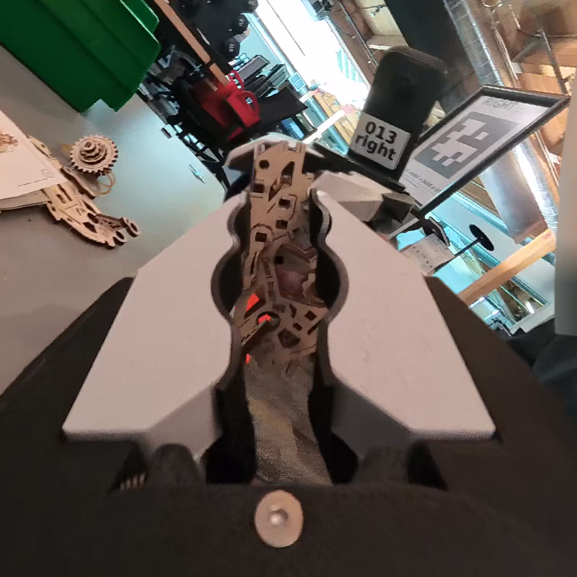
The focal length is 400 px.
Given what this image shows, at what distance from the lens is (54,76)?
336 mm

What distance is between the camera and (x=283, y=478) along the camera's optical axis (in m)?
0.238

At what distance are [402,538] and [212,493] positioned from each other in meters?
0.023

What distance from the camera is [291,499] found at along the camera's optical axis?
0.181 feet

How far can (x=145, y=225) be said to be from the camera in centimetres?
34.3

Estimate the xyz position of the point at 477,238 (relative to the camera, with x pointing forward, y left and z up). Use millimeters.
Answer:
(4726, -2196, 627)

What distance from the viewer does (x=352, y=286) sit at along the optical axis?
0.092 metres

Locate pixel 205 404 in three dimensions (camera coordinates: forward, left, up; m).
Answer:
(0.071, 0.014, -0.019)

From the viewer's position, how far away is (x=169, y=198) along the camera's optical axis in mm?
433

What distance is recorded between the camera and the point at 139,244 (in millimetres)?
313

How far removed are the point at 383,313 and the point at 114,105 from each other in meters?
0.377

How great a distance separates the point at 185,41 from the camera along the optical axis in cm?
143.9

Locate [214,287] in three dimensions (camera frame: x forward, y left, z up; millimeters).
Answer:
(93, 17, 1)

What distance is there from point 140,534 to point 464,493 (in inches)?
1.66

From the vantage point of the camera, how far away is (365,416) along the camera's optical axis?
7.0 centimetres

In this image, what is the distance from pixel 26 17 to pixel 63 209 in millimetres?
195
